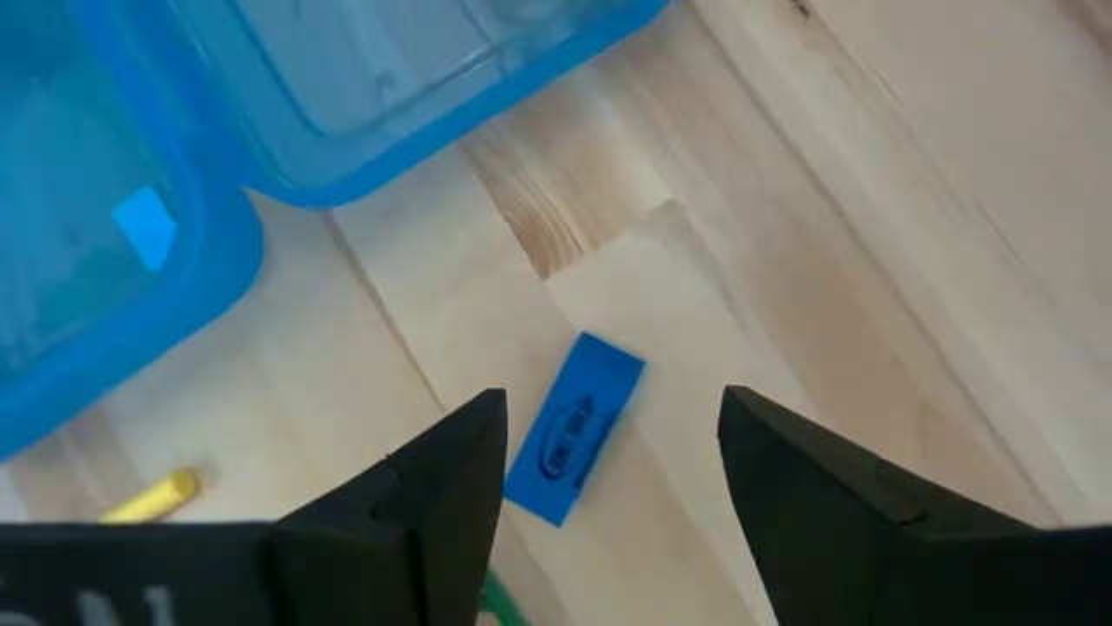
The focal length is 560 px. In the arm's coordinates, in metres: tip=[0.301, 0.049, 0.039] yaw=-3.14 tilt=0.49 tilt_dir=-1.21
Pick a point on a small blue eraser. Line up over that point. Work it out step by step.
Small blue eraser: pixel (600, 372)
Where the gripper would land: (627, 400)
Offset right in the image ~ -0.008 m
Offset up in the image ~ 0.007 m
Image right, in the arm's axes = (cos(yaw), sin(yaw)) = (cos(-3.14), sin(-3.14)) = (-1.000, -0.002)
Image up, in the arm's axes = (-sin(yaw), cos(yaw)) = (0.002, -1.000)
Move = offset right * image right + offset up * image up = -0.008 * (-1.000, -0.002) + 0.007 * (0.002, -1.000) = (0.008, -0.007) m
New position = tip + move = (0.301, 0.049) + (0.008, -0.007) = (0.309, 0.042) m
Length of the move = sqrt(0.008**2 + (-0.007)**2) = 0.011 m
Already lined up (within 0.02 m)? 0.011 < 0.02, so yes
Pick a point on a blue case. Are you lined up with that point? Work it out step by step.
Blue case: pixel (179, 101)
Where the gripper would land: (627, 400)
Offset right in the image ~ -0.118 m
Offset up in the image ~ 0.079 m
Image right, in the arm's axes = (cos(yaw), sin(yaw)) = (cos(-3.14), sin(-3.14)) = (-1.000, -0.002)
Image up, in the arm's axes = (-sin(yaw), cos(yaw)) = (0.002, -1.000)
Move = offset right * image right + offset up * image up = -0.118 * (-1.000, -0.002) + 0.079 * (0.002, -1.000) = (0.118, -0.079) m
New position = tip + move = (0.301, 0.049) + (0.118, -0.079) = (0.419, -0.030) m
Length of the move = sqrt(0.118**2 + (-0.079)**2) = 0.142 m
Lined up (within 0.02 m)? 0.142 >= 0.02, so no
